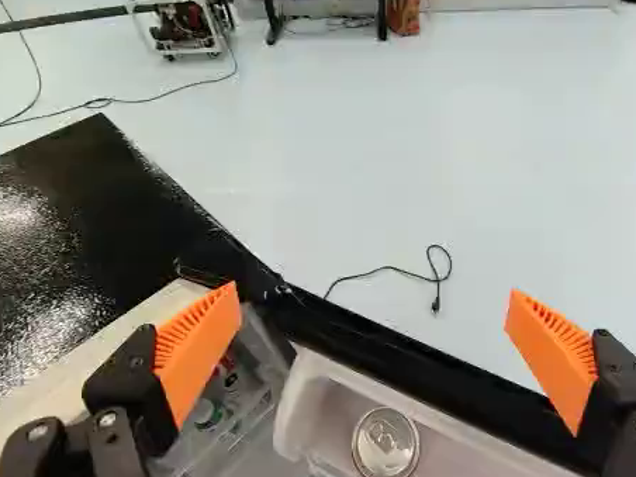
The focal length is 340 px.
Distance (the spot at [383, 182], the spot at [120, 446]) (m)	1.51
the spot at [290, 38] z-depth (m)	2.76
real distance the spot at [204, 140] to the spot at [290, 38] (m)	1.43
